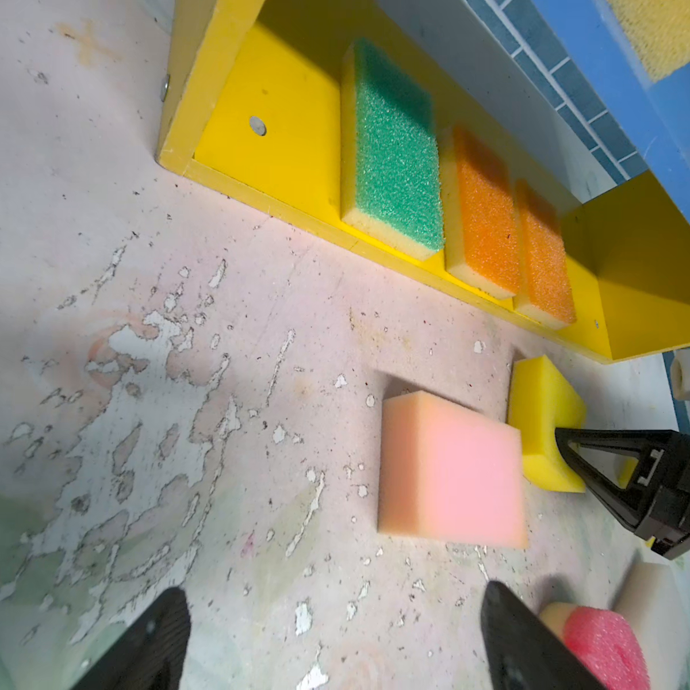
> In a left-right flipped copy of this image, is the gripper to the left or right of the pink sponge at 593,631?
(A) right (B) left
A
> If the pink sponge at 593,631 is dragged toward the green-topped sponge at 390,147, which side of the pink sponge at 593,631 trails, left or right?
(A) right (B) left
A
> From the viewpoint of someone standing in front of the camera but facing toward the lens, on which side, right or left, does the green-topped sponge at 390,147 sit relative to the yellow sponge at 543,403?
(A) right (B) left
A
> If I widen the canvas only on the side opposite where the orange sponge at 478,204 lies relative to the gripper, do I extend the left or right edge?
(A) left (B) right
A
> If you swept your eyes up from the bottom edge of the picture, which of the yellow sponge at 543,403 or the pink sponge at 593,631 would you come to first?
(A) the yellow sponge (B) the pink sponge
B
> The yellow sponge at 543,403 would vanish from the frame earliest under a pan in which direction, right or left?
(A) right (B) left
B
